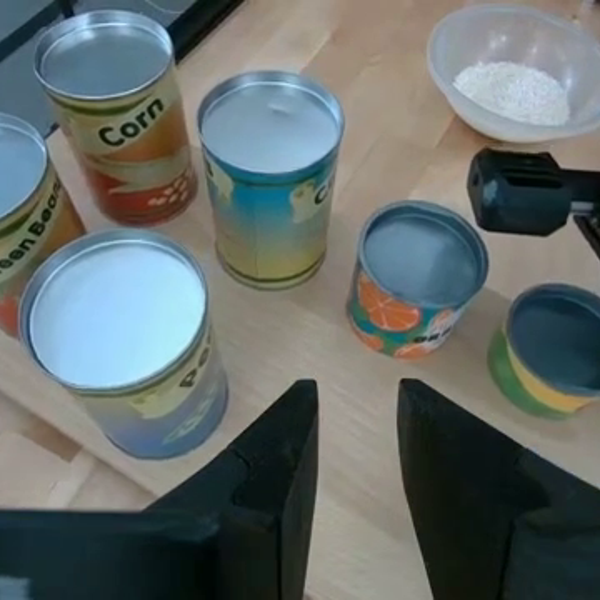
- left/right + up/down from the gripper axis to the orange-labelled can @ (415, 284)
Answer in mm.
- 44 mm right, 27 mm down
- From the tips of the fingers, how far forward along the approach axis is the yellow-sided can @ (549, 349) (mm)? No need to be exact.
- 162 mm
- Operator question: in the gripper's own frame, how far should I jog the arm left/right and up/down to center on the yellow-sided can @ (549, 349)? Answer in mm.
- 118 mm right, 63 mm down
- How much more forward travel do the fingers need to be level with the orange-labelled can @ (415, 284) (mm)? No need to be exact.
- 160 mm
